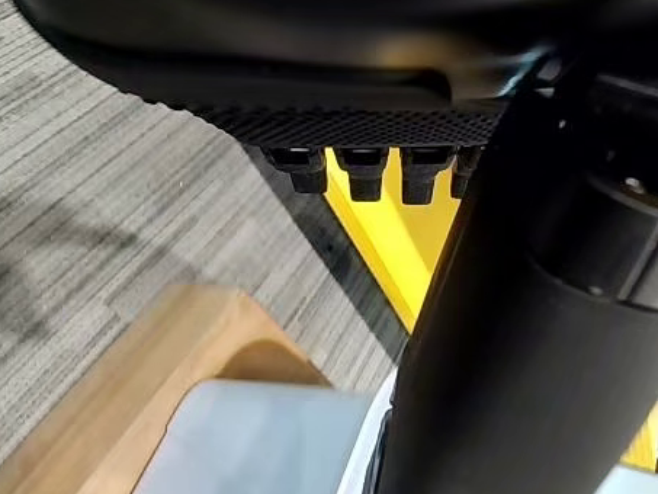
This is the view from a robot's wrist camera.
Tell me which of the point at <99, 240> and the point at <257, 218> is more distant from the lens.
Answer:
point at <257, 218>
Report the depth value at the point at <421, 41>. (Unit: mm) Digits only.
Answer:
55
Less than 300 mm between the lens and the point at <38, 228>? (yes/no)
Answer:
No
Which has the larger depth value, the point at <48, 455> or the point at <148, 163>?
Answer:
point at <148, 163>
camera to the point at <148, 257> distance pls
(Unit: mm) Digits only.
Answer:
694
